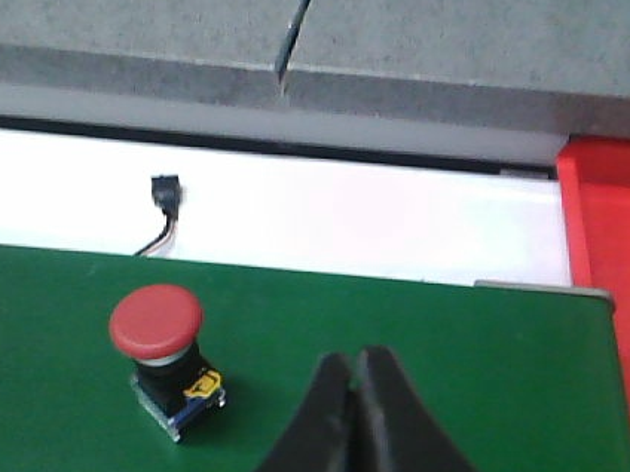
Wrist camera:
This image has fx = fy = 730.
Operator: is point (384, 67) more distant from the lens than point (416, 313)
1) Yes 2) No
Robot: 1)
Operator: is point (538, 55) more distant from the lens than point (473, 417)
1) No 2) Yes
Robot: 2)
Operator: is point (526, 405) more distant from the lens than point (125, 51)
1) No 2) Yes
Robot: 1)
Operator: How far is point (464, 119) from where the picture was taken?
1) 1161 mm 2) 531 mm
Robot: 2)
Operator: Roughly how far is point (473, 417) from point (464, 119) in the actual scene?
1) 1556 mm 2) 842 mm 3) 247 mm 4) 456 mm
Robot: 3)
